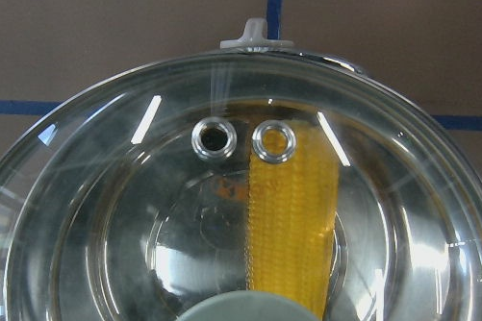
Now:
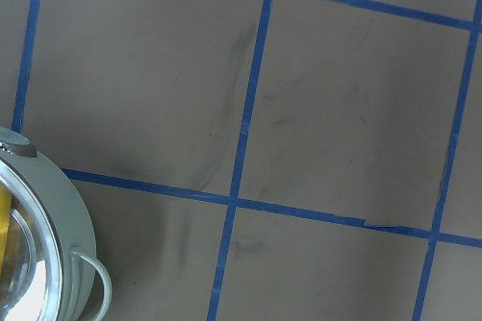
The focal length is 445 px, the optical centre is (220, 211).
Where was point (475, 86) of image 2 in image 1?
out of view
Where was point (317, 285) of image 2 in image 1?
out of view
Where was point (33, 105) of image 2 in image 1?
[293, 19]
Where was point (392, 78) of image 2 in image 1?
out of view
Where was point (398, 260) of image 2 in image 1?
out of view
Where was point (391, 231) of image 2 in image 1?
out of view
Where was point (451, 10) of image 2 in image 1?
out of view
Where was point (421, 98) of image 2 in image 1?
out of view
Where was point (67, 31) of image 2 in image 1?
out of view
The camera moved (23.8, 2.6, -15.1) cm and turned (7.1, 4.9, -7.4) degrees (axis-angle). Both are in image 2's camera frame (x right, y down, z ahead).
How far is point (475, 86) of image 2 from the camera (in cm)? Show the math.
Same point in image 1: out of view, so can't triangulate
Depth by eye ≈ 50.2 cm
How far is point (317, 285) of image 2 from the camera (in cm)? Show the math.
Same point in image 1: out of view, so can't triangulate
Depth by eye ≈ 51.1 cm
